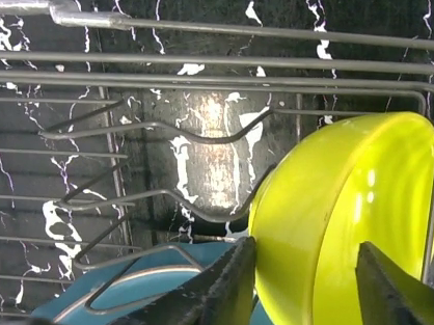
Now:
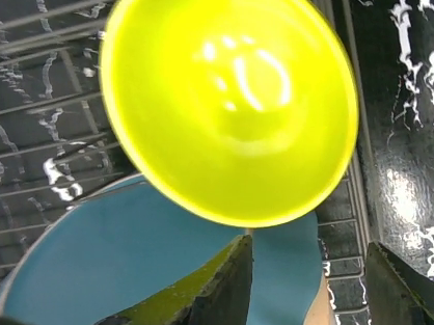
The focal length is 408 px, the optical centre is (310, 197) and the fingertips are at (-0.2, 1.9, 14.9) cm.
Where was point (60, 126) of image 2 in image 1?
[73, 168]
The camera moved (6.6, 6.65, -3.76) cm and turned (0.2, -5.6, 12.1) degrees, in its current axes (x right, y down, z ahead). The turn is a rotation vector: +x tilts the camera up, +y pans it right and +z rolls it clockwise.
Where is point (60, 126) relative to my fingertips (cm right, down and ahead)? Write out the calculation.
In image 1: (73, 168)
Lens distortion: small
Without the rotation = (73, 168) rotated by (-0.2, 5.6, -12.1) degrees = (123, 215)
Disparity in y = 215 - 126 = 89 px
Pixels from centre = 215 - 197 = 18 px
Depth = (focal length * move down - pixels from centre * move ahead) / disparity = (408 * 6.65 - 18 * (-3.76)) / 89 = (2713.2 - (-67.68)) / 89 = 2780.88 / 89 = 31.2 cm
Right of the camera ~ -19.3 cm
Down from the camera ~ -5.5 cm
Offset = (right, down, depth) - fingertips = (-19.3, -5.5, 31.2) - (-0.2, 1.9, 14.9) = (-19.1, -7.4, 16.3) cm
Between the fingers? no
